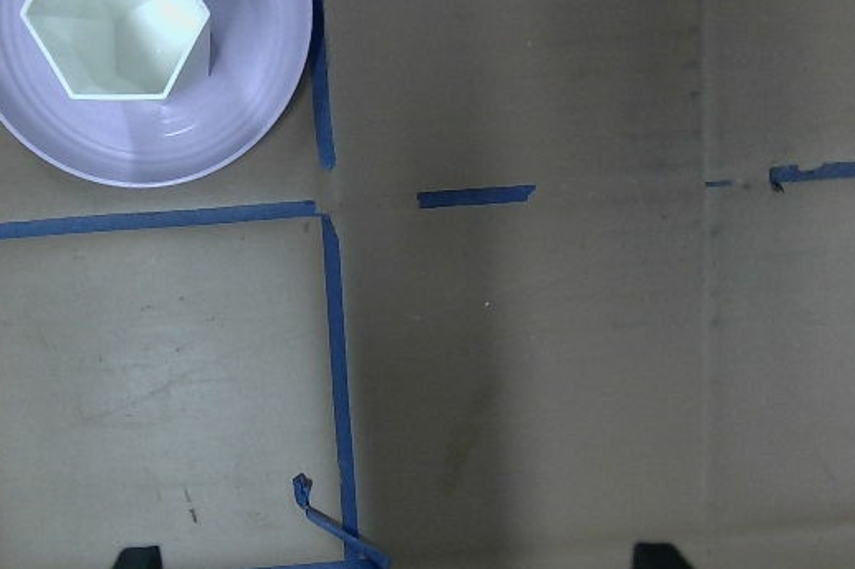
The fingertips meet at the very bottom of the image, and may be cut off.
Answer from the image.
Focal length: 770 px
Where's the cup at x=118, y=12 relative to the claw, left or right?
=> Hmm, left.
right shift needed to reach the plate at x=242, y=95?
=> No
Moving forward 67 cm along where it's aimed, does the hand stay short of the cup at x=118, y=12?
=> No
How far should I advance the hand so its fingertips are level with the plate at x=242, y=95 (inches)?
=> Roughly 12.5 in ahead of the tips.
